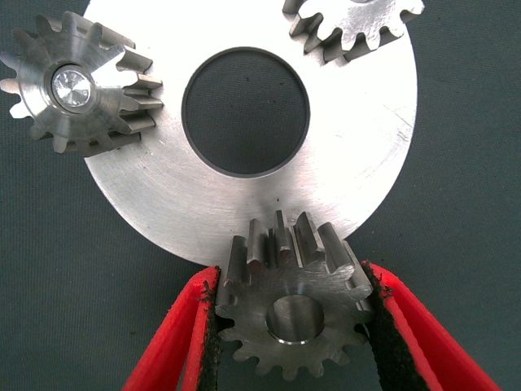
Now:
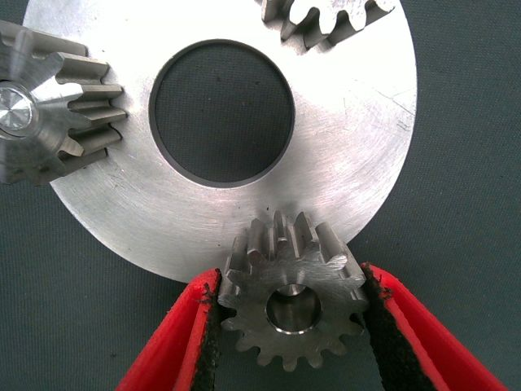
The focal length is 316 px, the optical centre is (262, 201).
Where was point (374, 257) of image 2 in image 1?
[375, 249]
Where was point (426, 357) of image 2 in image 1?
on the gripper
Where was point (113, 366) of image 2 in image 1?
[132, 346]
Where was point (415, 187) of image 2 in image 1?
[414, 183]
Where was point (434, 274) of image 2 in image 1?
[431, 264]
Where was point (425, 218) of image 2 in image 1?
[423, 212]
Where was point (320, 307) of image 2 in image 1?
on the gripper
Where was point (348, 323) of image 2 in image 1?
on the gripper
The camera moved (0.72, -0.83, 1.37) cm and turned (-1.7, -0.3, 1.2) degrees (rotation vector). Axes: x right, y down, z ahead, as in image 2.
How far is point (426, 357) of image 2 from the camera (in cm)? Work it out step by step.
In image 1: it moves with the camera, so can't triangulate
Depth ≈ 6.1 cm
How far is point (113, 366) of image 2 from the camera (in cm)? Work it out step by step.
In image 1: (132, 346)
Lens distortion: small
Corrected for the turn = (132, 346) rotated by (1.7, 0.3, -1.2) degrees = (139, 337)
Shift in y = 337 − 366 = -29 px
Pixels from centre = 337 − 201 = 136 px
Depth = (focal length × move down − pixels from centre × move ahead) ÷ shift = (316 × (-0.83) − 136 × 1.37) ÷ (-29) = (-262.28 − 186.32) ÷ (-29) = -448.6 ÷ (-29) = 15.5 cm
